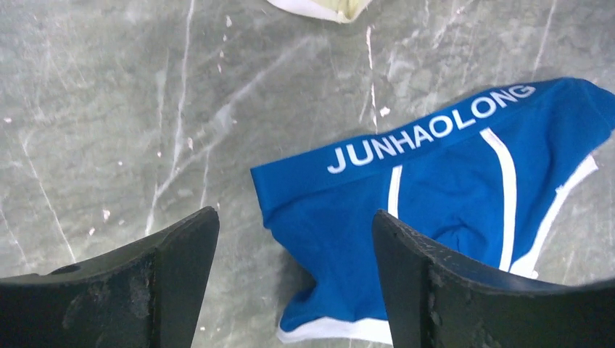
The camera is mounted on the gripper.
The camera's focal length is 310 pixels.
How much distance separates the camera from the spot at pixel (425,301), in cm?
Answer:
8.2
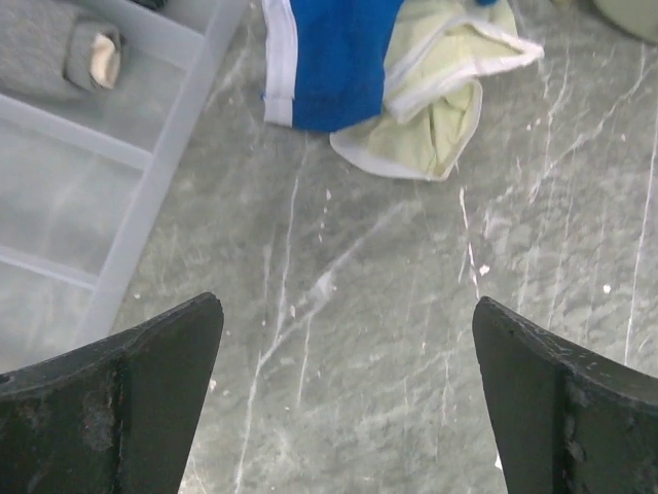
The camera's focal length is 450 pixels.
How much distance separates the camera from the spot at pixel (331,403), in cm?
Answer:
29.7
